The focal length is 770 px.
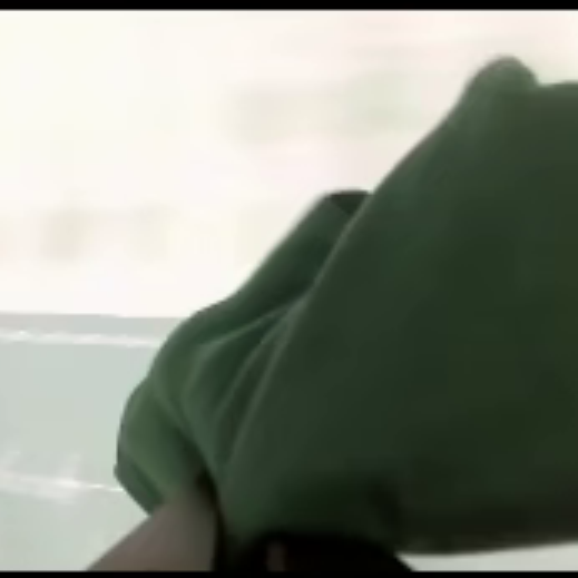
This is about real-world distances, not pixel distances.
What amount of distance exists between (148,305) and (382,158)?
0.20 meters

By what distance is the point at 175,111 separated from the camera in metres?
0.54

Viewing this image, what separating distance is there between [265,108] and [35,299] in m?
0.24

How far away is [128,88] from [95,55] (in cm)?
3.9

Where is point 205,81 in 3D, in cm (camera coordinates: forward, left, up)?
(52.8, 5.7, 14.1)

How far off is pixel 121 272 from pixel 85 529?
0.710 ft

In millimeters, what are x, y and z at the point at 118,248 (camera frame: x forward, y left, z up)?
(568, 127, 30)

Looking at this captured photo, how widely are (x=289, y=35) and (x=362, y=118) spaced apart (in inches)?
2.90

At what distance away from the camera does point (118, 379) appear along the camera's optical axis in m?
0.58

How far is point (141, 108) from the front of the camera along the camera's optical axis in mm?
550

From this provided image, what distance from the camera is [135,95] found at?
550 mm

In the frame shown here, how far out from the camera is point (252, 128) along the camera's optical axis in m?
0.52

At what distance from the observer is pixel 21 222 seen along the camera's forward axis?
600mm

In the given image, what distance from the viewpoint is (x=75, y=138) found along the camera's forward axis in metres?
0.57

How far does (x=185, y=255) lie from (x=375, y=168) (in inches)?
5.89

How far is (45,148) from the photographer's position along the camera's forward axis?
0.59 m

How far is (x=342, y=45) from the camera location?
19.27 inches

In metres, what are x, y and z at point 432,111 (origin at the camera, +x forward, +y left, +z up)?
(0.473, -0.086, 0.106)
